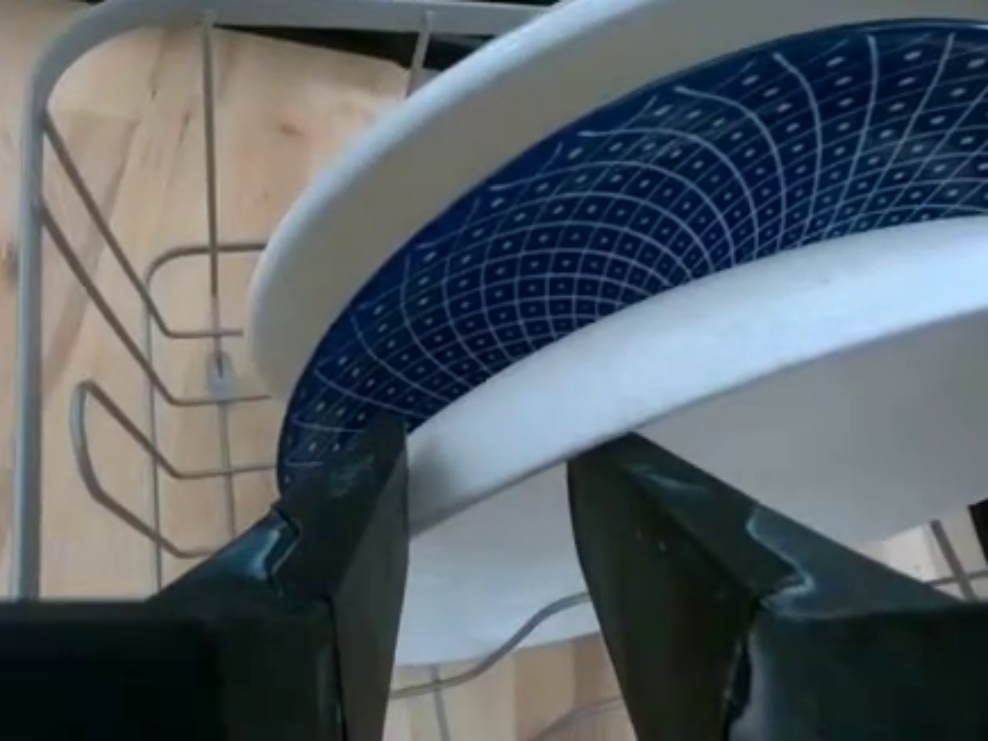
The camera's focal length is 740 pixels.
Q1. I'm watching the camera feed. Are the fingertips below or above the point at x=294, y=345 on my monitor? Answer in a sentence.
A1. In the photo, the fingertips are below the point at x=294, y=345.

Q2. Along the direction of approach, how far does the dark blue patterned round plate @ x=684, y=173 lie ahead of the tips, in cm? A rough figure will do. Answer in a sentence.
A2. The forward distance from the fingertips along the gripper's pointing direction to the dark blue patterned round plate is 3 cm.

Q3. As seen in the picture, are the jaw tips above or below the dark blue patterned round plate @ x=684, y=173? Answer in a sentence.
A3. In the picture, the jaw tips are below the dark blue patterned round plate @ x=684, y=173.

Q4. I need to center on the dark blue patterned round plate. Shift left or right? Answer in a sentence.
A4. Relative to the gripper, the dark blue patterned round plate is on the right.

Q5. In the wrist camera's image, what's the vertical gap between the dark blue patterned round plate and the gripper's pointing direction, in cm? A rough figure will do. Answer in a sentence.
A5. In the tool frame, the up-or-down offset from the tool line to the dark blue patterned round plate is 4 cm up.

